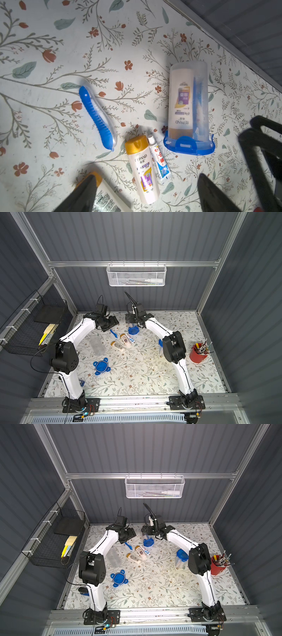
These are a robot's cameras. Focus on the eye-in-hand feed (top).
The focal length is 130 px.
Q1. Looking at this photo, what's the depth of the bench at (x=24, y=45) in centimeters? Round it. Use a full sentence.
A1. In this image, the depth of the bench at (x=24, y=45) is roughly 17 cm.

Q2. Does the loose bottle at (x=142, y=168) surpass 1.7 cm in width? Yes or no?
A2. Yes

Q3. What's the distance between the loose bottle at (x=142, y=168) and the bench at (x=24, y=45) in centimeters? Round it. Use a full sentence.
A3. A straight line from the loose bottle at (x=142, y=168) to the bench at (x=24, y=45) would be 24 cm long.

